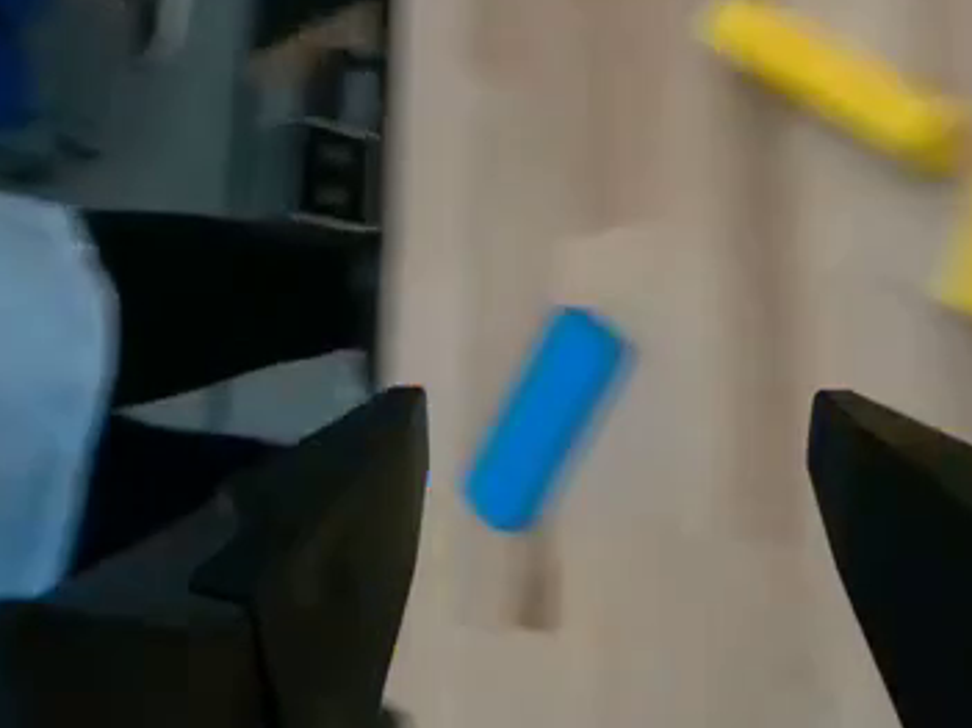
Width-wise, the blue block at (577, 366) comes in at 2.8 cm.
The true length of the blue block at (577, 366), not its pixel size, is 7.8 cm.
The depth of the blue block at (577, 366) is 28.7 cm.
